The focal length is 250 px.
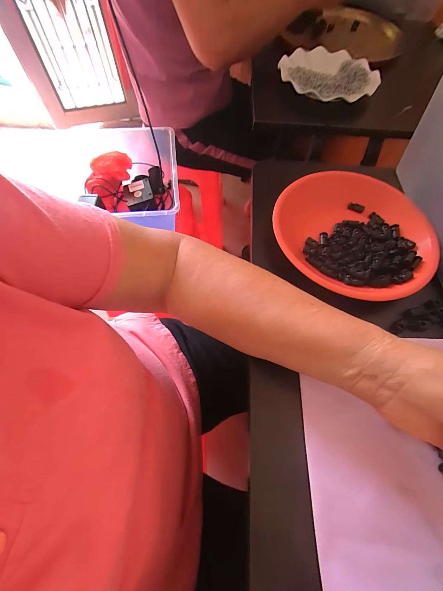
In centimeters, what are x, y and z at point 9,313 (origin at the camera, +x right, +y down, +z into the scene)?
(-12.6, 1.1, 15.0)

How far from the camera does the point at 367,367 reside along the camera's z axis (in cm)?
18.2

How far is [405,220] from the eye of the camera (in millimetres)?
336

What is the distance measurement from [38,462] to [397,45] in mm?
942

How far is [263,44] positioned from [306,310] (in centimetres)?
60.7

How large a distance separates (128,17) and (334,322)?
2.518 ft

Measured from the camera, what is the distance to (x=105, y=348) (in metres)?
0.195

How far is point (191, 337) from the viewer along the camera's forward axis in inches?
17.13

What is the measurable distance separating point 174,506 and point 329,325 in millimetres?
266

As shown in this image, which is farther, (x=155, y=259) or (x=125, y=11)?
(x=125, y=11)

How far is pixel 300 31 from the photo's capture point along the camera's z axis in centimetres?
62.3

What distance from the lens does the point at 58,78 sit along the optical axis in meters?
1.357

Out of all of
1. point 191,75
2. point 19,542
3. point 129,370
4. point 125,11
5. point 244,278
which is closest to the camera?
point 19,542

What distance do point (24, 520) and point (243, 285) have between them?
20.4 centimetres

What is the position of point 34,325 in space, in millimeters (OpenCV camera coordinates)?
(-120, 19, 162)

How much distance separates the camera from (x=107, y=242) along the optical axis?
205 mm

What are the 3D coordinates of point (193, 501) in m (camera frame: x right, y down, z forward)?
(-0.037, 0.269, 0.331)

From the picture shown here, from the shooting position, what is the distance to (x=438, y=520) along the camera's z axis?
20.7 centimetres

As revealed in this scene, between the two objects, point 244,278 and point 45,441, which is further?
point 244,278

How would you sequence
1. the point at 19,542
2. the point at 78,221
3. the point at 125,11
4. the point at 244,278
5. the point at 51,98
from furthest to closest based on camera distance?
the point at 51,98, the point at 125,11, the point at 244,278, the point at 78,221, the point at 19,542

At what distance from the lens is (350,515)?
20.6 centimetres

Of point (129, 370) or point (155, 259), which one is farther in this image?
point (155, 259)

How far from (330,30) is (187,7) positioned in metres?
0.391
